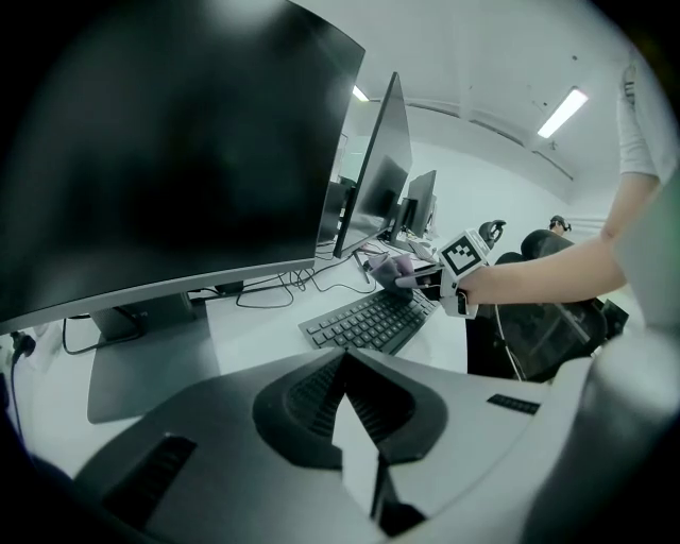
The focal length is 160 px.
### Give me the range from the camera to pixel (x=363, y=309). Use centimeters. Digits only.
32.6

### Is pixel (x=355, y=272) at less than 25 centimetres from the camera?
No

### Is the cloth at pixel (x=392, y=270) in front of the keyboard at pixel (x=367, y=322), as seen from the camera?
No

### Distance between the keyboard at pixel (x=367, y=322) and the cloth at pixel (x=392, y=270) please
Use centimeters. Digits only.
13.8

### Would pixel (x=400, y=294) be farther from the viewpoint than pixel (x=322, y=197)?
Yes

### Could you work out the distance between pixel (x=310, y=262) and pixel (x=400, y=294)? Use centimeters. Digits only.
25.0

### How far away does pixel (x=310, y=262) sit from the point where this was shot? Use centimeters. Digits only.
24.0

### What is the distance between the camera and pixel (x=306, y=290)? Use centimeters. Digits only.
37.1

